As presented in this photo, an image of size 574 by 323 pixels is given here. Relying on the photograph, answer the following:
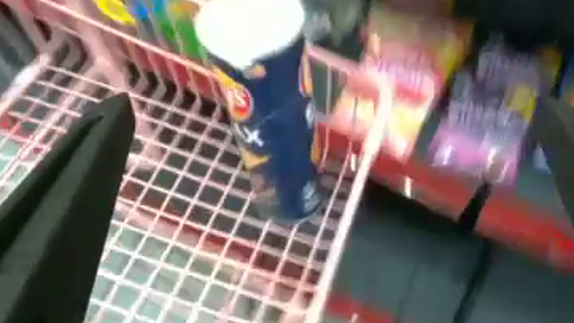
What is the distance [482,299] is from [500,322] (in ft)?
0.156

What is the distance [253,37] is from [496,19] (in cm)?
55.5

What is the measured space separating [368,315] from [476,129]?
17.17 inches

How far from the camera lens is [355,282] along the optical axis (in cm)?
97.3

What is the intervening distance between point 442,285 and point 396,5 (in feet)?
1.716

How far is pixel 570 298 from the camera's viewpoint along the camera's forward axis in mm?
977

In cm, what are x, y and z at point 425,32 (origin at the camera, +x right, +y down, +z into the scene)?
(20.6, -19.2, 76.1)

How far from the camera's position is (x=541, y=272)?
0.995 m

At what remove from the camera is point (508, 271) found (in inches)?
39.22

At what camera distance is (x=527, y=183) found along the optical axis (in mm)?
637

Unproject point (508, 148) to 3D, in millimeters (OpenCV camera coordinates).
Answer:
(281, -16, 653)

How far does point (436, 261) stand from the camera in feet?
3.277

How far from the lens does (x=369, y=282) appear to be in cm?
97.5

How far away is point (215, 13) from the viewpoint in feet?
1.169

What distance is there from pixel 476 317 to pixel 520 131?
43.4cm

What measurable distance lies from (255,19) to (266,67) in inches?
1.51

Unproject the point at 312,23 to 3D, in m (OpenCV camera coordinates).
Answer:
(0.036, -0.201, 0.747)

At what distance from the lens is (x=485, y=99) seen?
0.701m
